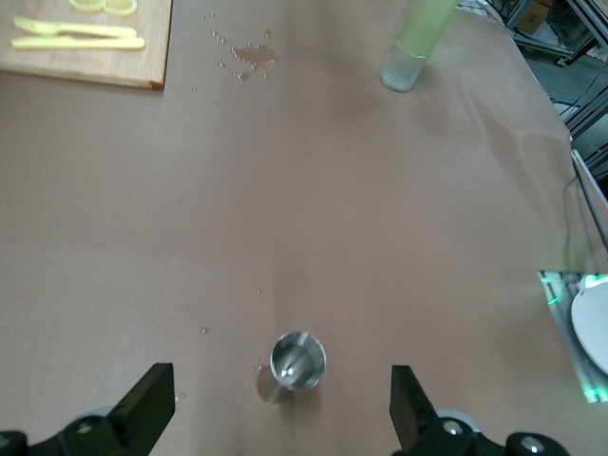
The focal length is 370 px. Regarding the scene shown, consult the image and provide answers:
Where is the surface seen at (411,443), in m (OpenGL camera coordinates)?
(0.033, -0.066, -0.115)

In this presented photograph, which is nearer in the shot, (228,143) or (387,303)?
(387,303)

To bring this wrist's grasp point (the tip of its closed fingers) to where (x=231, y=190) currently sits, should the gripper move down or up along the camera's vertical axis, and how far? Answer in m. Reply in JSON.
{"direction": "up", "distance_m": 0.121}

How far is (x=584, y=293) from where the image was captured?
56.8 centimetres

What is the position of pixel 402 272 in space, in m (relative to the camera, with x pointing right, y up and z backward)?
(0.134, -0.057, -0.521)

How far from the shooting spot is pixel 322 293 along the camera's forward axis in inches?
18.59

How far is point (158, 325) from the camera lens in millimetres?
401

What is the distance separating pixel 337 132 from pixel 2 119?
1.572 feet

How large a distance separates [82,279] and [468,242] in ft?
1.767

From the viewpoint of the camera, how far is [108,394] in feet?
1.169

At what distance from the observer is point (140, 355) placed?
381 millimetres

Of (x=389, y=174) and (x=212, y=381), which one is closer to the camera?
(x=212, y=381)

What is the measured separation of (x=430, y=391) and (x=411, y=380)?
1.175 feet

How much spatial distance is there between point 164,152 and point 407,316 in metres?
0.404

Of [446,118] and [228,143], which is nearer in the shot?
[228,143]

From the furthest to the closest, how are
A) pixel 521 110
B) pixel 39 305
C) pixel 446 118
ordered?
1. pixel 521 110
2. pixel 446 118
3. pixel 39 305

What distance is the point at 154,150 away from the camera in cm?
51.6

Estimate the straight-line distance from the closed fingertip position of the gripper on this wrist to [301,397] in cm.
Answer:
26.5

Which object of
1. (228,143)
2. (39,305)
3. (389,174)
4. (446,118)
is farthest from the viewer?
(446,118)

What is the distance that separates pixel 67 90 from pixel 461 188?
2.106 feet

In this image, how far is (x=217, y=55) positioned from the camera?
2.151ft

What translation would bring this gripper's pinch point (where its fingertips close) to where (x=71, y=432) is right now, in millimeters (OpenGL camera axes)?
(-55, 7, 64)

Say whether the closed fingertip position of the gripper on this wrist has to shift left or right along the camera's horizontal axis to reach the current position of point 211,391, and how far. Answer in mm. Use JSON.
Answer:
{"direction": "left", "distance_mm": 90}

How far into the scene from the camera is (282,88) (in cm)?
65.6

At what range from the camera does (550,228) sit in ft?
2.141

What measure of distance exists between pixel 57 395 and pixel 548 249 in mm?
718

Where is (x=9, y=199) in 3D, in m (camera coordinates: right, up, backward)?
(-0.350, 0.038, -0.427)
